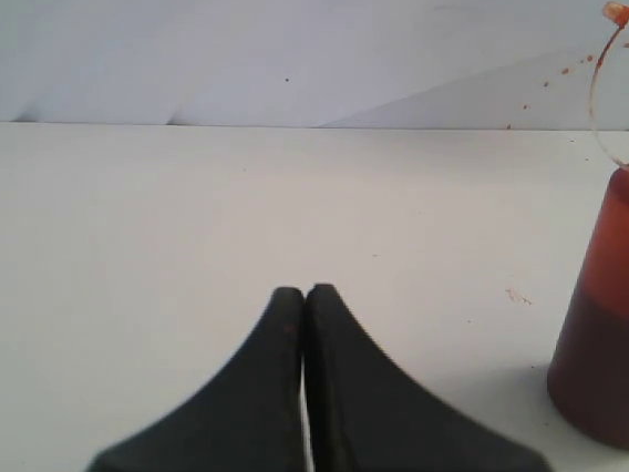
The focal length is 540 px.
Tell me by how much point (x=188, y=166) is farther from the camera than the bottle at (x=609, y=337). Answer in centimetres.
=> 30.1 cm
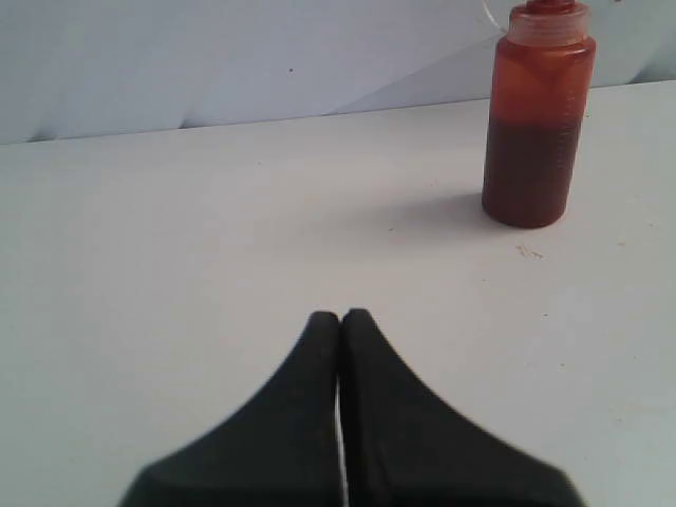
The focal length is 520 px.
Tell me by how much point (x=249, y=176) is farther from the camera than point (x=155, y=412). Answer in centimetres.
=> 23.5 cm
